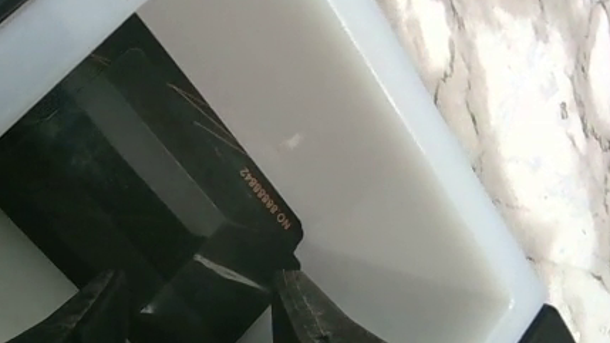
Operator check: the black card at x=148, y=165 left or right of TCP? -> left
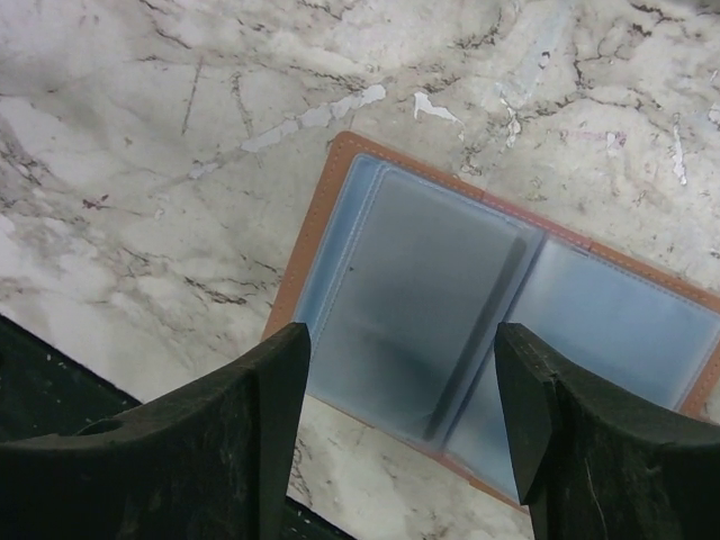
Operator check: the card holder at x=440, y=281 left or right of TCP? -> right
